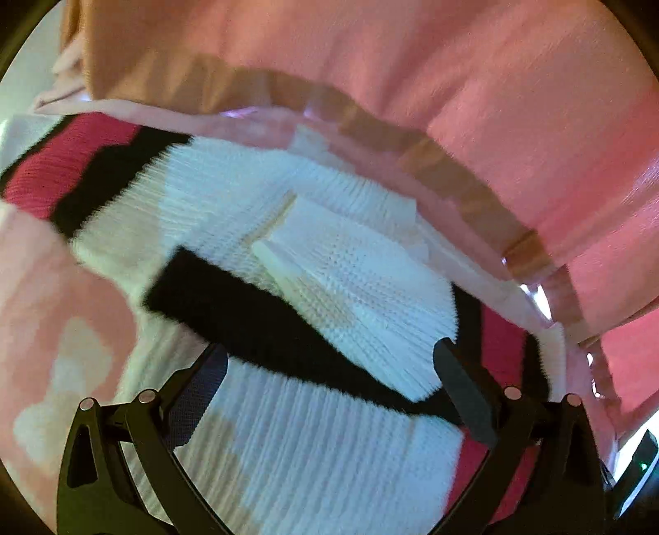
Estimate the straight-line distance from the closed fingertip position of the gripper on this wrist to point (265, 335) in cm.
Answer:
3.3

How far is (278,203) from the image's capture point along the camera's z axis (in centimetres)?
18.4

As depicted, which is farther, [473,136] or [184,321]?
[473,136]

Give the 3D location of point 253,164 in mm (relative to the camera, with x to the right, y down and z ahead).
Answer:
(-60, -86, 194)

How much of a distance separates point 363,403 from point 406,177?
9.52 inches

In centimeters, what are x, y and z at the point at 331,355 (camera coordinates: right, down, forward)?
(0.4, 5.2, 14.5)

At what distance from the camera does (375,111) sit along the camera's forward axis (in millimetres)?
214

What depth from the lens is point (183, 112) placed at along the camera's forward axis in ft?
0.680

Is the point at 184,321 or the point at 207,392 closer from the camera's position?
the point at 207,392

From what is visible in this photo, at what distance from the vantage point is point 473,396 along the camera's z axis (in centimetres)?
6.6

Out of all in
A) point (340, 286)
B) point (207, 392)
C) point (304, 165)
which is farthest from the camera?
point (304, 165)

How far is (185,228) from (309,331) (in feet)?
0.334

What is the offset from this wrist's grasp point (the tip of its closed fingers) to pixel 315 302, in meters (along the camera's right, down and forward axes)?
(-0.006, -0.013, 0.027)

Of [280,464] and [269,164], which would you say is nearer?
[280,464]

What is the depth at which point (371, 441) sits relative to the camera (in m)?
0.124

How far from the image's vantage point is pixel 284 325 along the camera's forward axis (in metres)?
0.143

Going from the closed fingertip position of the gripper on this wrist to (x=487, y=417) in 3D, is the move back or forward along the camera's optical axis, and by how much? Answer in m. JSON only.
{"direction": "back", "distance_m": 0.074}

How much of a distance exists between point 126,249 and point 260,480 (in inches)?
6.09

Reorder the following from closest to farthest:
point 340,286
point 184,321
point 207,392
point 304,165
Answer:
point 207,392
point 184,321
point 340,286
point 304,165

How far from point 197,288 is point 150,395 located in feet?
0.254

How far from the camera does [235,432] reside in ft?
0.334

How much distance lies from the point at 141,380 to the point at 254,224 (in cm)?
12.2

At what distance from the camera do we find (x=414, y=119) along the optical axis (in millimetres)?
211

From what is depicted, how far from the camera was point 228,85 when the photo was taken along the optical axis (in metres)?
0.192

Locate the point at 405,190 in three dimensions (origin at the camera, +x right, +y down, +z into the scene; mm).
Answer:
(96, -92, 282)

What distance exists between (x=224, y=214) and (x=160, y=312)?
78mm

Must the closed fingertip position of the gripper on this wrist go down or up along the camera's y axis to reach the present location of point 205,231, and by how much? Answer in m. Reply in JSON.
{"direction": "up", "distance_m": 0.057}
